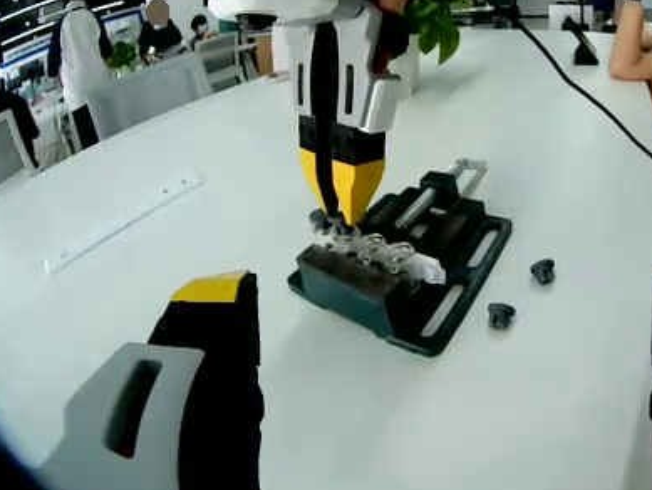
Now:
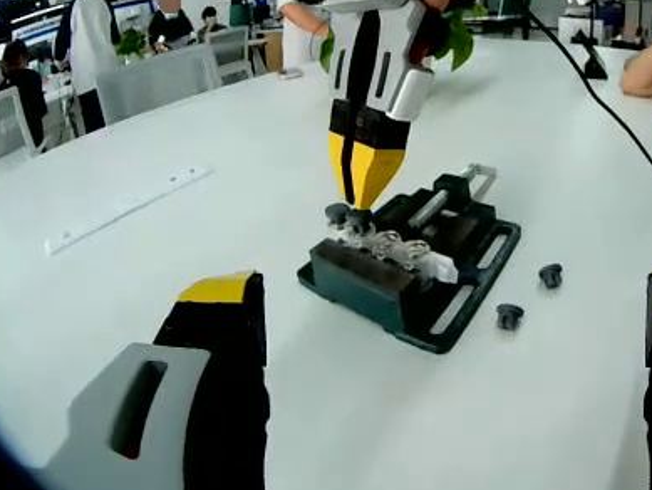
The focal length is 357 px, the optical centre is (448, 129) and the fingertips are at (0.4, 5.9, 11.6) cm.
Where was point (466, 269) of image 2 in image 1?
[456, 268]
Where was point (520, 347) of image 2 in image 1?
[514, 346]
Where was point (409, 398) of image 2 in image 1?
[403, 400]
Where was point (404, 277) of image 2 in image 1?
[389, 281]
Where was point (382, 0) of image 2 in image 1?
[335, 14]
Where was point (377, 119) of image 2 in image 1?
[352, 136]
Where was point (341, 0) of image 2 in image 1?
[290, 18]
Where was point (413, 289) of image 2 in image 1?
[399, 292]
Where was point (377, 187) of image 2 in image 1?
[364, 194]
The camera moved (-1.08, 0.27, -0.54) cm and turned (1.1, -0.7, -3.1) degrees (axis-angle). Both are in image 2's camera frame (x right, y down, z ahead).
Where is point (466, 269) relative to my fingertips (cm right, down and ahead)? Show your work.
Same point in image 1: (456, 268)
Lens distortion: too large to triangulate
Depth ≈ 26.1 cm
Right of the camera ≈ 1.4 cm
Down from the camera ≈ 10.8 cm
Offset = (right, down, depth) - fingertips = (1.4, 10.8, 26.1) - (0.4, 5.9, 11.6) = (1.0, 4.9, 14.5) cm
Would closing now pinch that exact spot? no
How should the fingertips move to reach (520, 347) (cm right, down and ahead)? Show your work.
Same point in image 1: (514, 346)
Lens distortion: too large to triangulate
Depth ≈ 19.5 cm
Right of the camera ≈ 4.6 cm
Down from the camera ≈ 14.0 cm
Offset = (right, down, depth) - fingertips = (4.6, 14.0, 19.5) - (0.4, 5.9, 11.6) = (4.2, 8.1, 7.9) cm
Would closing now pinch that exact spot? no
